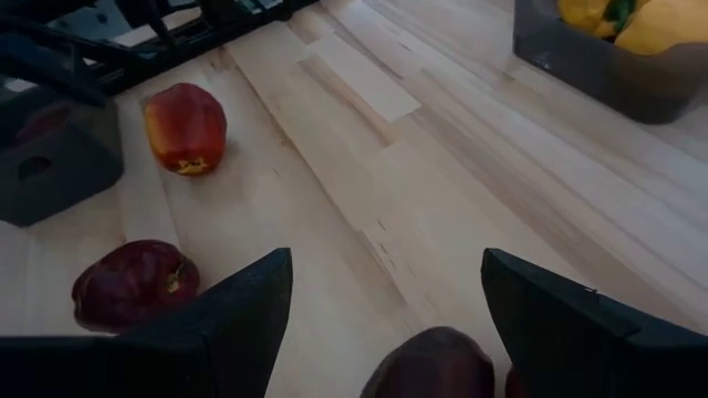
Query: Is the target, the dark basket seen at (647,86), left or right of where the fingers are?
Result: right
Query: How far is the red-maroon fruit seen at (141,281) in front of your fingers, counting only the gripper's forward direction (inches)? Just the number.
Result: 4
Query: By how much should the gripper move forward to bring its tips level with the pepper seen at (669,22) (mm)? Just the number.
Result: 208
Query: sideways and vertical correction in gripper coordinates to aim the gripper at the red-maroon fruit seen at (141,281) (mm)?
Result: 157 left, 80 down
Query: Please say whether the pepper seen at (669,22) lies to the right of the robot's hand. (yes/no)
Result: Yes
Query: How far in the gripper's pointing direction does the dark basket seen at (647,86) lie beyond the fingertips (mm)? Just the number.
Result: 209
